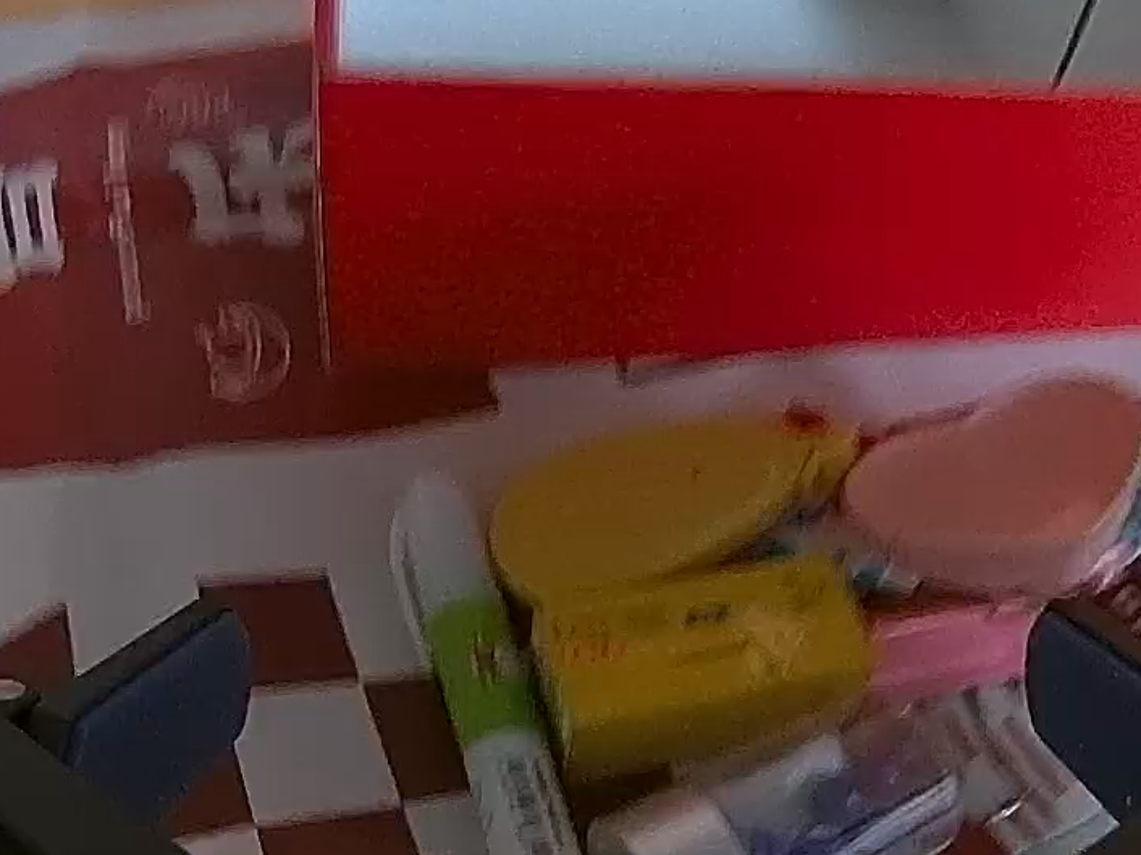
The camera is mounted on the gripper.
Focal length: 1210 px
**Question:** Direction in the image for moving the pink heart-shaped case at <991, 488> to the silver packet? Pick up or down.
A. up B. down
**Answer:** B. down

**Question:** I need the pink heart-shaped case at <991, 488> at the white-green tube. Do I move it left or right in the picture?
A. left B. right
**Answer:** A. left

**Question:** Compared with the pink heart-shaped case at <991, 488>, which side is the silver packet on in the image, left or right?
A. right B. left
**Answer:** B. left

